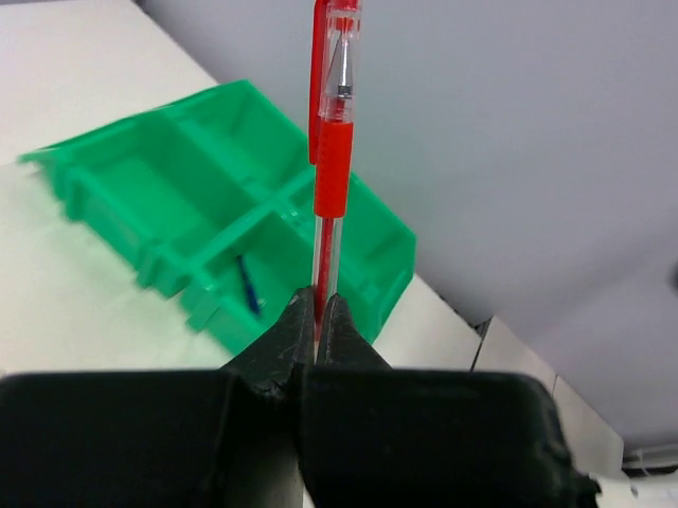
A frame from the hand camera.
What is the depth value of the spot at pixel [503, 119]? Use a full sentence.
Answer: In camera coordinates, the spot at pixel [503, 119] has a depth of 47.3 cm.
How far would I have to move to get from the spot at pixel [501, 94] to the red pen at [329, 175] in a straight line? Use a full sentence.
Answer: The distance of the spot at pixel [501, 94] from the red pen at [329, 175] is about 41.4 cm.
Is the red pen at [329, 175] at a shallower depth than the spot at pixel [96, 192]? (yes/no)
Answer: Yes
